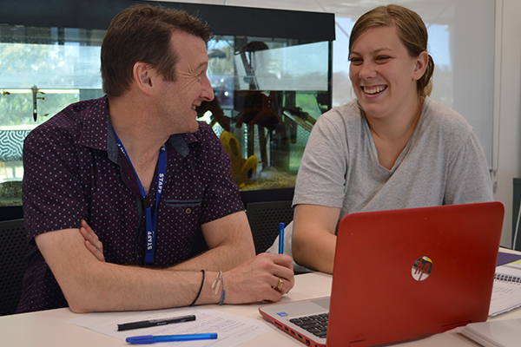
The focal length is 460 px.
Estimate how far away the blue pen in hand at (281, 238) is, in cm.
122.1
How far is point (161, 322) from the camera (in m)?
0.967
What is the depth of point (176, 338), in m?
0.881
